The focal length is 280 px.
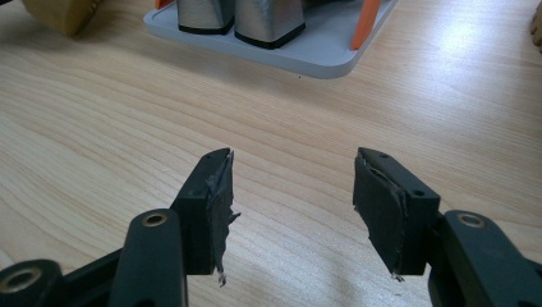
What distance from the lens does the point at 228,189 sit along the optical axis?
88 mm

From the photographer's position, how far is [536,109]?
0.612ft

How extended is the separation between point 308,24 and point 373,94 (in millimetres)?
108

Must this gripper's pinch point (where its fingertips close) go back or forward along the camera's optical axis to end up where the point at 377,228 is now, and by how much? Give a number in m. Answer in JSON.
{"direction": "back", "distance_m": 0.027}

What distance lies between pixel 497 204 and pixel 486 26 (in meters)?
0.200

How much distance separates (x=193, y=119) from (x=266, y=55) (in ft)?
0.283

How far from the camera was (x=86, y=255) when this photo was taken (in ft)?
0.485

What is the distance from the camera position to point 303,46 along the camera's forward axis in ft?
0.801

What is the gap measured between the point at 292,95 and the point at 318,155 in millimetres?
63

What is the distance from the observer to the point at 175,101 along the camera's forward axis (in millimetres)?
225

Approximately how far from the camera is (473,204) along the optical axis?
148 mm

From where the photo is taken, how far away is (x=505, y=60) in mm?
222

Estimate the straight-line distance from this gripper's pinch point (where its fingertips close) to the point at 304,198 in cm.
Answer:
5.1

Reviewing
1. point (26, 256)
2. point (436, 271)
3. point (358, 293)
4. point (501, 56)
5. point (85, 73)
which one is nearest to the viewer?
point (436, 271)

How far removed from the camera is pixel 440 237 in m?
0.067

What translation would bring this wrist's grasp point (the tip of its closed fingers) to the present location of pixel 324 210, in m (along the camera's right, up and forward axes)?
(0.021, -0.025, 0.040)

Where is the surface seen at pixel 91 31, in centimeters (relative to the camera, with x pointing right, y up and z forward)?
(-21.0, 14.3, 32.4)

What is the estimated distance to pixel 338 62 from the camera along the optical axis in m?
0.220

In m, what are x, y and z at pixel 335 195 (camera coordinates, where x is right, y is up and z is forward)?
(0.037, -0.024, 0.158)

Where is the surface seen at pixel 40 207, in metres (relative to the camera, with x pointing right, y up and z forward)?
(-0.142, -0.034, 0.170)

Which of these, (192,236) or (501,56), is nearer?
(192,236)

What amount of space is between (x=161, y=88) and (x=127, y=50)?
3.49 inches

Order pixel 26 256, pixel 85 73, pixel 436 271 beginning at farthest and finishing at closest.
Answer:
pixel 85 73
pixel 26 256
pixel 436 271

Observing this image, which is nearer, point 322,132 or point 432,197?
point 432,197

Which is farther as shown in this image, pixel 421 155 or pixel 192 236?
pixel 421 155

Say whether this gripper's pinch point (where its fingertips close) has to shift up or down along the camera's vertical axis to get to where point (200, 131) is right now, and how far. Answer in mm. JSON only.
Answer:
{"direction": "up", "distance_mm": 22}

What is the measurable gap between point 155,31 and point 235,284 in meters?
0.277
